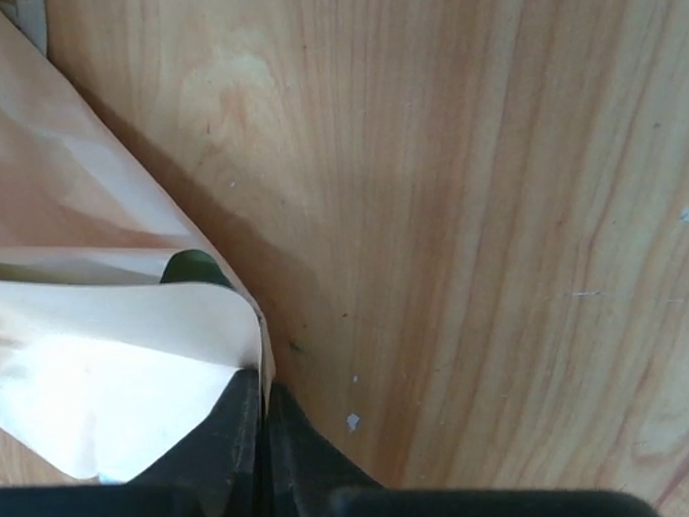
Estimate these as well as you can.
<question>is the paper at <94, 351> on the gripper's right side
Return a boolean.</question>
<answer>False</answer>
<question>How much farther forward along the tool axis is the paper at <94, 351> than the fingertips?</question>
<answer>~1.7 cm.</answer>
